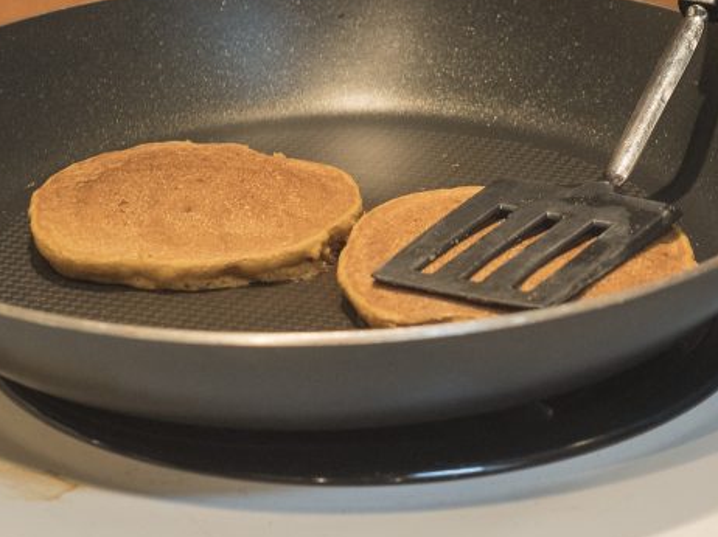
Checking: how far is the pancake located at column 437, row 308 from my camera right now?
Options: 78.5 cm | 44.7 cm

78.5 cm

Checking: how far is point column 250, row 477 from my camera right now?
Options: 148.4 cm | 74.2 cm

74.2 cm

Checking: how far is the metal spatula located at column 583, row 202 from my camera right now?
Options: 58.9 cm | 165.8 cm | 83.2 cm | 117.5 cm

83.2 cm

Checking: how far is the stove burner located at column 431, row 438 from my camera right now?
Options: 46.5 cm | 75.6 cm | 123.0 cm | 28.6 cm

75.6 cm

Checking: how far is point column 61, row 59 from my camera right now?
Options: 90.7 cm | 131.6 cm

90.7 cm

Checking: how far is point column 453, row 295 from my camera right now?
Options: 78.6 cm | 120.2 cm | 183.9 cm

78.6 cm

